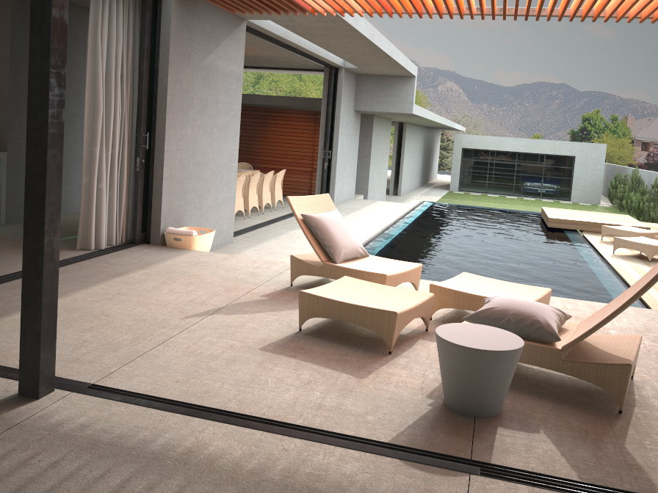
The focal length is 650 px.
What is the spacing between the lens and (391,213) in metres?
14.9

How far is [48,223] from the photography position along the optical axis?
315 cm

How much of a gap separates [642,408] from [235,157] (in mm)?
6684

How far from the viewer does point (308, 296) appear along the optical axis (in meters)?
4.68

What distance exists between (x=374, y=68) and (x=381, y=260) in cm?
951

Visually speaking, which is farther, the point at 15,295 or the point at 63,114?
the point at 15,295

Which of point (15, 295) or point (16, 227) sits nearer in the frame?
point (15, 295)

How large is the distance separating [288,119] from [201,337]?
53.3ft

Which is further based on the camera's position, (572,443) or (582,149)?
(582,149)

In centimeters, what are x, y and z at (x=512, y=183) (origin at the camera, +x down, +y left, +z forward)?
(-304, -871, 3093)

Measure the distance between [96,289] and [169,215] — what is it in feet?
7.54

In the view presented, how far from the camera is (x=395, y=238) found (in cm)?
1125

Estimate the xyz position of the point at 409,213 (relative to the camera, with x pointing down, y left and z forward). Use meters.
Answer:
(-0.76, -1.86, 15.06)

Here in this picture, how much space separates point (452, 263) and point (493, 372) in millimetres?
6077

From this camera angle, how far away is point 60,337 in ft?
13.9

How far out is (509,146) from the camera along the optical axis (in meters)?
30.6

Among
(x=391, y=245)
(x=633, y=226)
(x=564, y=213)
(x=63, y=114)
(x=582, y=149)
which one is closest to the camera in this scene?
(x=63, y=114)

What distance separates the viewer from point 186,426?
313 cm

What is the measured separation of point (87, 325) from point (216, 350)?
0.99 m

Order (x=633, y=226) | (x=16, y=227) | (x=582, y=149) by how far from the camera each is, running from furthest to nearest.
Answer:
(x=582, y=149) → (x=633, y=226) → (x=16, y=227)

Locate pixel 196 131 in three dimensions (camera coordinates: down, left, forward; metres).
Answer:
(-1.44, 1.66, 8.01)

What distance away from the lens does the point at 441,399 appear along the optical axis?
12.3 ft

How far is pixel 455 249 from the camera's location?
10609 millimetres
